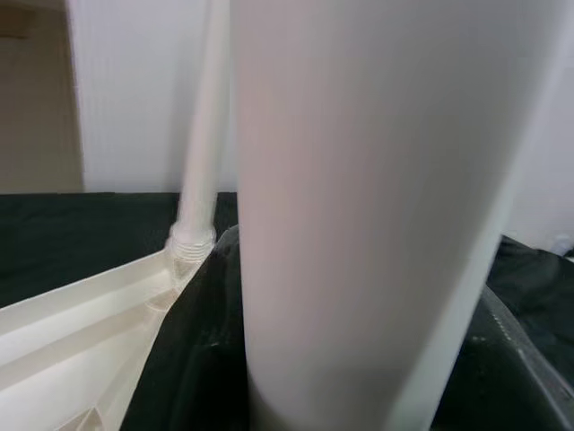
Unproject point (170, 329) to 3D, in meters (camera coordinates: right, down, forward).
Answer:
(-0.020, 0.019, 0.061)

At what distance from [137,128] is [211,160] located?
170mm

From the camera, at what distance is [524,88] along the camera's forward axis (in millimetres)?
48

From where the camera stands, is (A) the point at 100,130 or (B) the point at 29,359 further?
(A) the point at 100,130

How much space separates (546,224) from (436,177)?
984 mm

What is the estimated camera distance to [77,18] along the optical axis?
1.209ft

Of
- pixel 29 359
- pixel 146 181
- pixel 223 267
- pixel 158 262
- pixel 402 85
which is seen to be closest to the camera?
pixel 402 85

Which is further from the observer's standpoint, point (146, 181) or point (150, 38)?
point (146, 181)

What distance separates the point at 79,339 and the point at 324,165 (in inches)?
13.12

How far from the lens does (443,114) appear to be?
0.047 m

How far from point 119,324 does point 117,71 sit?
0.280 m

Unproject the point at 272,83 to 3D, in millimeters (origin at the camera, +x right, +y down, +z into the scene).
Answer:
(-3, -19, 51)

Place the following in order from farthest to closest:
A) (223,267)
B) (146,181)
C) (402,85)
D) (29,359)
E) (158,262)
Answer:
(146,181) > (158,262) > (29,359) > (223,267) > (402,85)

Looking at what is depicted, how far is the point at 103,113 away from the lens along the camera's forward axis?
0.431 m

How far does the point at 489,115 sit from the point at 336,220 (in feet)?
0.081

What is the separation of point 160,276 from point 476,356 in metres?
0.361

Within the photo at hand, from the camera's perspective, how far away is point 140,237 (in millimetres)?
432

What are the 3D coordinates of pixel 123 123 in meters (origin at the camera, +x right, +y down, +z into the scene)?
(-0.208, -0.116, 0.446)

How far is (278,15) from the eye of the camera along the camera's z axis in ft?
0.154

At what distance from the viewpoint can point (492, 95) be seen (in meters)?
0.046

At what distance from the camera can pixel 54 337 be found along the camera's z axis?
0.298 metres

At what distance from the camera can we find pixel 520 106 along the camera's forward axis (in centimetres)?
4.9

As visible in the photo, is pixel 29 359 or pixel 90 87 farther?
pixel 90 87
